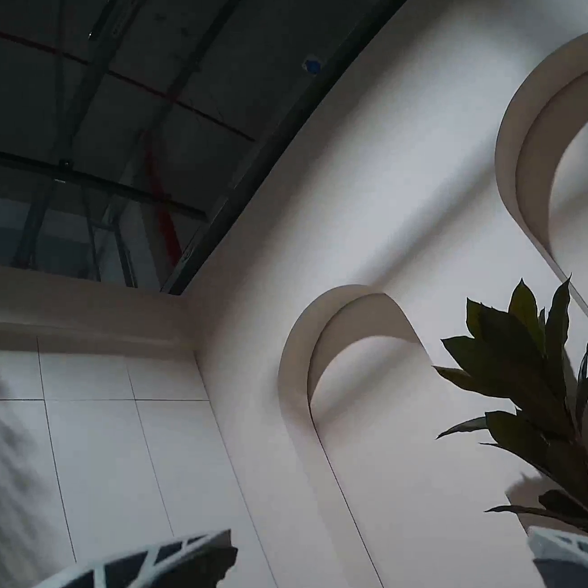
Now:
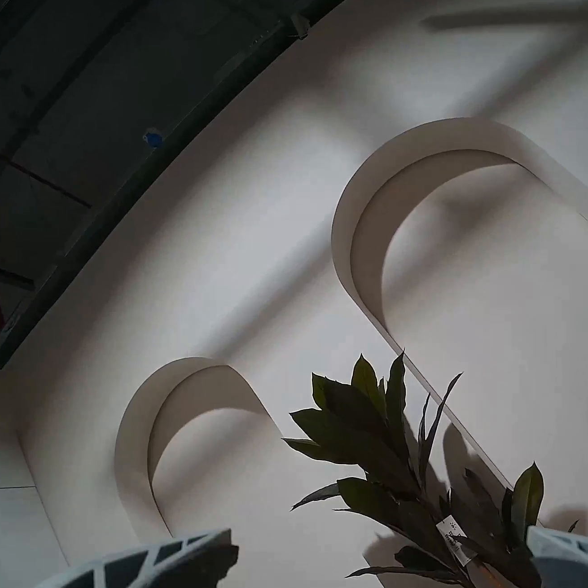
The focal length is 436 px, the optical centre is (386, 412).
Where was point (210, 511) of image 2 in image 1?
[364, 434]
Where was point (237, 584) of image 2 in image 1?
[382, 500]
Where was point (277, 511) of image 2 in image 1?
[424, 438]
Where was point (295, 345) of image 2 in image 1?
[452, 272]
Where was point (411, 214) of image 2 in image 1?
[585, 126]
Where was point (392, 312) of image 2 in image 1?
[559, 237]
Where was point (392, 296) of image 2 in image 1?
[559, 220]
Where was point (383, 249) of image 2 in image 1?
[552, 167]
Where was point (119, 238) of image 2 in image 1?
[283, 168]
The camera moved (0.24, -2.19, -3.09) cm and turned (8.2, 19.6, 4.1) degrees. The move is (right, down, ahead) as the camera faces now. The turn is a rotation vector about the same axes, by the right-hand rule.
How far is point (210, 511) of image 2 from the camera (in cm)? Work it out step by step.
Match in image 1: (364, 434)
Lens distortion: small
Corrected for the turn = (364, 434) rotated by (-8.2, -19.6, -4.1) degrees = (208, 510)
Shift in x = 208 − 210 = -2 px, too small to triangulate
Estimated depth ≈ 180.4 cm
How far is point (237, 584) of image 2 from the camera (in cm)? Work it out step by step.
Match in image 1: (382, 500)
Lens distortion: small
Corrected for the turn = (382, 500) rotated by (-8.2, -19.6, -4.1) degrees = (232, 582)
Shift in x = 232 − 237 = -5 px, too small to triangulate
Estimated depth ≈ 173.0 cm
